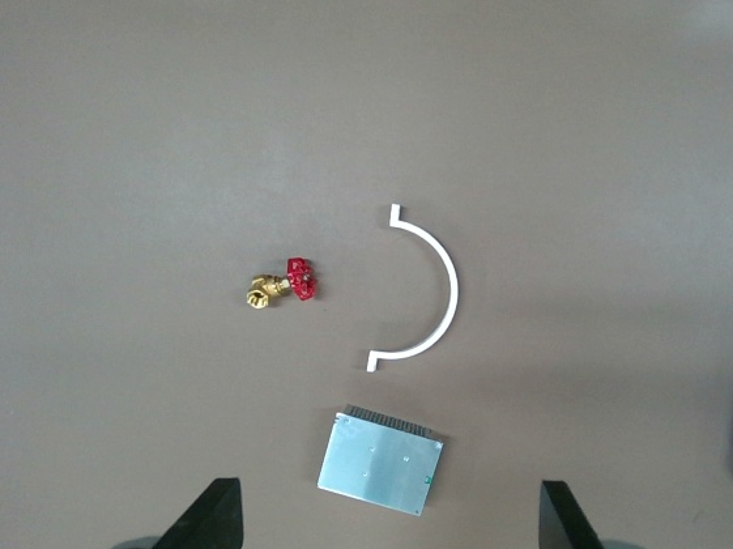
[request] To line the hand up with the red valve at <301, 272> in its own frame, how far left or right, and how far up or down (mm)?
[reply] Left by 127 millimeters, up by 76 millimeters.
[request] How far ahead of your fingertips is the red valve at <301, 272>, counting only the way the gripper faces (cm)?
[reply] 41.6 centimeters.
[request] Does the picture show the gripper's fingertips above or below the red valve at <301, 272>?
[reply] Below.
